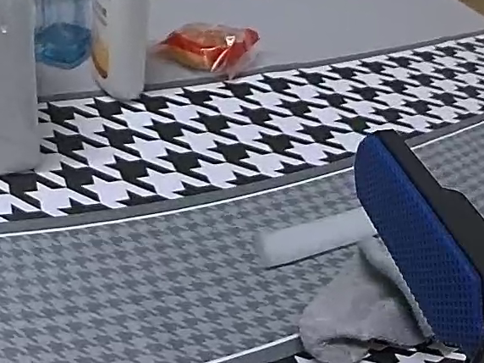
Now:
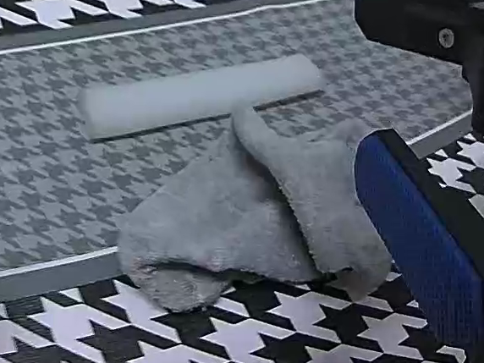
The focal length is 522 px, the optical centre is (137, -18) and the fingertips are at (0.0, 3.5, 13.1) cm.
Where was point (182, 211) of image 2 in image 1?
[335, 308]
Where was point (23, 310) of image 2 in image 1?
out of view
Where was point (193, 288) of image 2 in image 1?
[348, 353]
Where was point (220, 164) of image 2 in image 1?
[354, 276]
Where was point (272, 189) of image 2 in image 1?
[392, 288]
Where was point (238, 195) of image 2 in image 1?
[369, 295]
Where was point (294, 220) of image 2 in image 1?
[408, 306]
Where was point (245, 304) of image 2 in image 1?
[378, 362]
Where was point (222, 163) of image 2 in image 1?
[355, 275]
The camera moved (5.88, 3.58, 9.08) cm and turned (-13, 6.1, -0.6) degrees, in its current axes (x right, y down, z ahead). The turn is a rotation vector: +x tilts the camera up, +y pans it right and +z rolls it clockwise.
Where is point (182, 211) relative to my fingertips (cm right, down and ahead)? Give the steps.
Same point in image 1: (335, 308)
Lens distortion: too large to triangulate
Depth by eye ≈ 16.4 cm
Right of the camera ≈ 1.5 cm
Down from the camera ≈ 7.8 cm
Offset = (right, down, depth) − fingertips = (1.5, 7.8, 16.4) − (0.0, 3.5, 13.1) = (1.5, 4.3, 3.3) cm
Between the fingers? no
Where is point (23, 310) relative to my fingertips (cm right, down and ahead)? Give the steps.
Same point in image 1: out of view, so can't triangulate
Depth by eye ≈ 13.7 cm
Right of the camera ≈ -3.6 cm
Down from the camera ≈ 10.3 cm
Offset = (right, down, depth) − fingertips = (-3.6, 10.3, 13.7) − (0.0, 3.5, 13.1) = (-3.6, 6.8, 0.6) cm
Between the fingers? no
